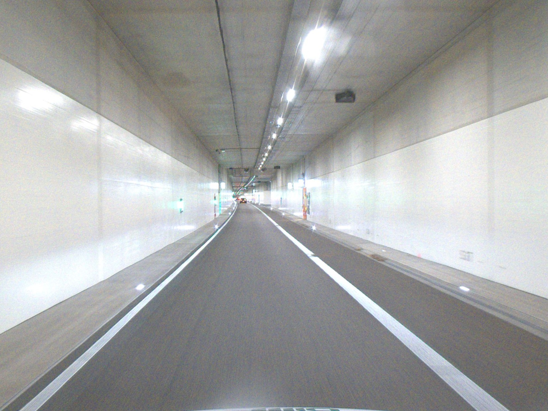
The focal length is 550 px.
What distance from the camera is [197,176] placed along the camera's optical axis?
30.4m

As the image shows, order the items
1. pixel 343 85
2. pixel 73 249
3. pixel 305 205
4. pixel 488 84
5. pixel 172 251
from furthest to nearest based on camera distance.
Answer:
pixel 305 205, pixel 343 85, pixel 172 251, pixel 488 84, pixel 73 249

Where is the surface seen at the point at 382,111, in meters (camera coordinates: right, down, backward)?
(3.81, -3.16, -19.45)

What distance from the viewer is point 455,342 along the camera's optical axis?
6099 mm

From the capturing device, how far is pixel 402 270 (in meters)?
12.3

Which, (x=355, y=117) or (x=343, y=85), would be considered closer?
(x=343, y=85)

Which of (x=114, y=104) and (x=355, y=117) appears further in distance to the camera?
(x=355, y=117)

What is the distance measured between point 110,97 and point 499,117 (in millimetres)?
7613

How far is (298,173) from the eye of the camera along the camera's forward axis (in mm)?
50807

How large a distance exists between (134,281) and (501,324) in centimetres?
638

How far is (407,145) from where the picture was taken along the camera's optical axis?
16.5 m

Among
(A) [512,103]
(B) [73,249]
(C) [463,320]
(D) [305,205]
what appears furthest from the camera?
(D) [305,205]

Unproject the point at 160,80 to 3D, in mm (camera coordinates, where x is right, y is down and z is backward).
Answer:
(-3386, -3529, -16370)

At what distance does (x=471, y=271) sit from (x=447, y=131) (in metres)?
3.35

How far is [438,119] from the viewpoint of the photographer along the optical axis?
13697mm

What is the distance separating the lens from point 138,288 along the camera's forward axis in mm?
9522

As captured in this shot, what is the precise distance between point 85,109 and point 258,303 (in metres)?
4.37

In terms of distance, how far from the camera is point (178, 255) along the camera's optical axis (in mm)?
15080

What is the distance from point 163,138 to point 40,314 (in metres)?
11.4

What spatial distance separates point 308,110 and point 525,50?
1373 centimetres

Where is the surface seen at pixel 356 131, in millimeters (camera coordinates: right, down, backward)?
(3580, -3073, -24003)

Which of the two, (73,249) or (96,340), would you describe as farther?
(73,249)

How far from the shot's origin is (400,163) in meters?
17.3
